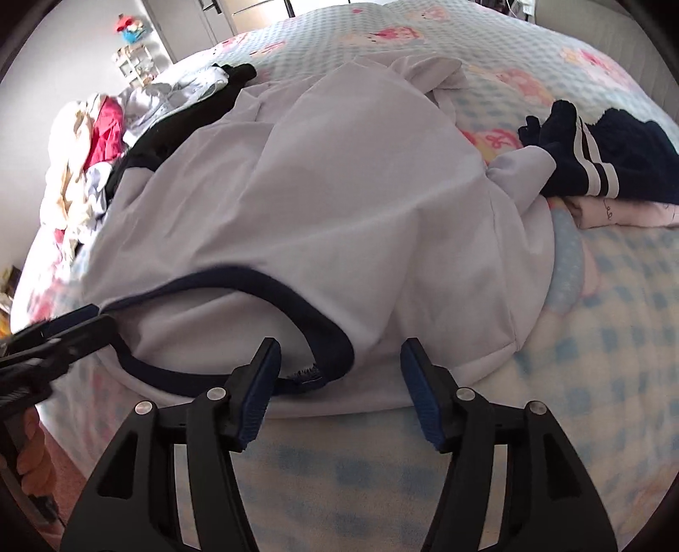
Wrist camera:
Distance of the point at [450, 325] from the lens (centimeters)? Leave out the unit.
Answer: 11.0
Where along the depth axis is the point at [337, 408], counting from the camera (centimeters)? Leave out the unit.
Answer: 10.9
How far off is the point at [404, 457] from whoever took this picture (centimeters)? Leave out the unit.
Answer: 9.3
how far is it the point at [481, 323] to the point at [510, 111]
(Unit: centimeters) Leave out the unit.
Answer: 26.2
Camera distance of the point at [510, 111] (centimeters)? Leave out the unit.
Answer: 20.1
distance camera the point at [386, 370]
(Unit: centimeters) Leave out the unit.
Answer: 11.1
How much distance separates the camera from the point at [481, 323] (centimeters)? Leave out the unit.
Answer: 10.6
